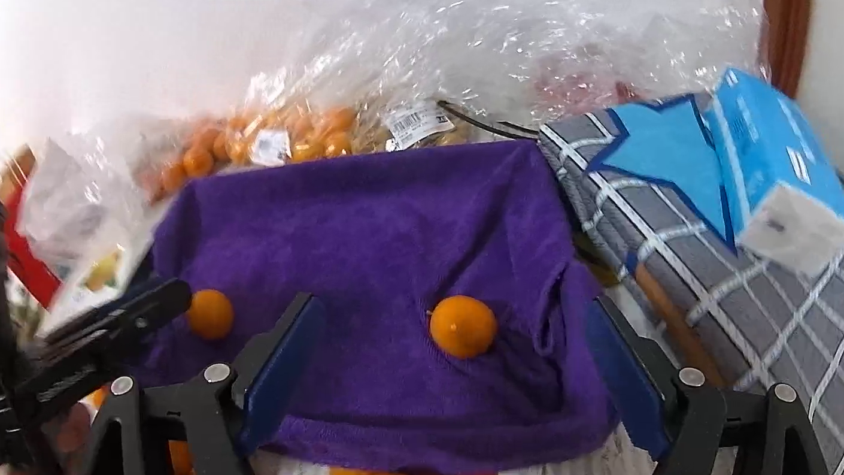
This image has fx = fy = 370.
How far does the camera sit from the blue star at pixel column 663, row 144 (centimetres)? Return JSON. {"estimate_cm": 24}
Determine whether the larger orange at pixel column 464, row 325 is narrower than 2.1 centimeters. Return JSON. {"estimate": false}
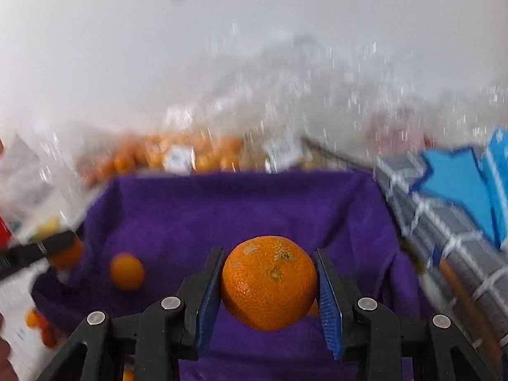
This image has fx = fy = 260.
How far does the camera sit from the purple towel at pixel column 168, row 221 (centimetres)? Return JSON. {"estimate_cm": 28}
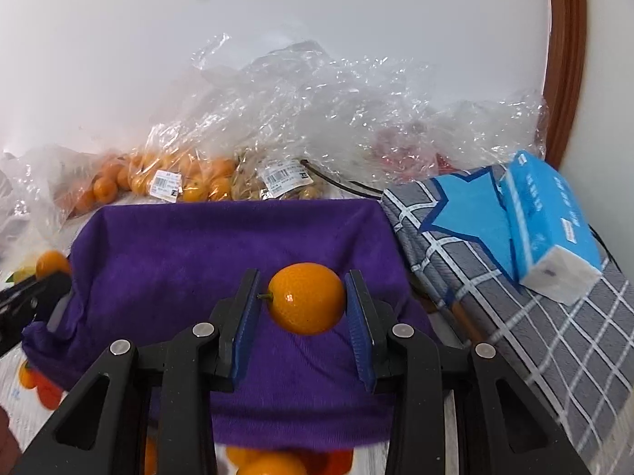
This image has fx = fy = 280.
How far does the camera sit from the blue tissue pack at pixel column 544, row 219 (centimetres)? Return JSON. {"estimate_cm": 17}
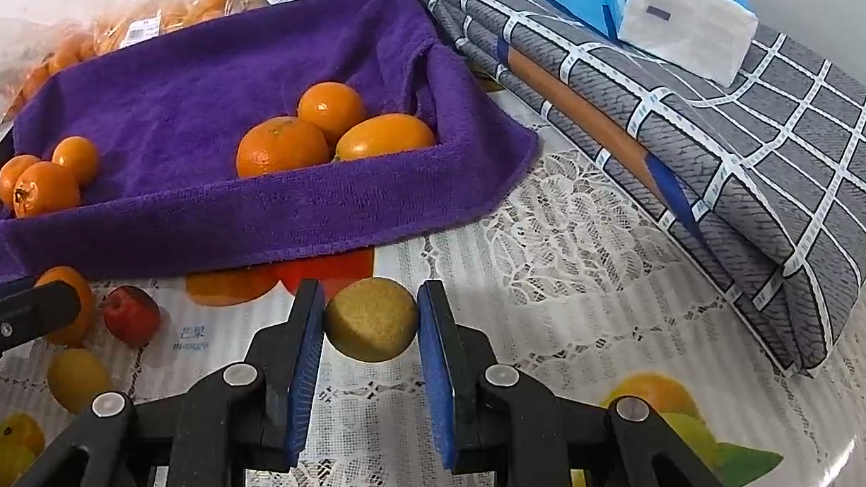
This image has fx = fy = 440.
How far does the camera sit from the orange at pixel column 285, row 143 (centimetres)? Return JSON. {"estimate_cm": 18}
